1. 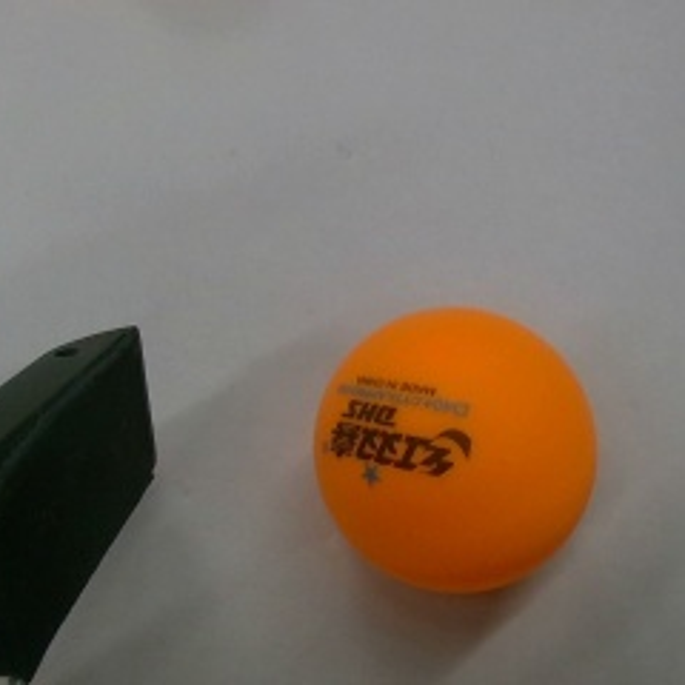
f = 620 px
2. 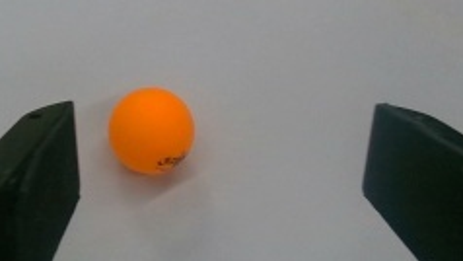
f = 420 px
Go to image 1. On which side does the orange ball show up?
right
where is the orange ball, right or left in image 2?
left
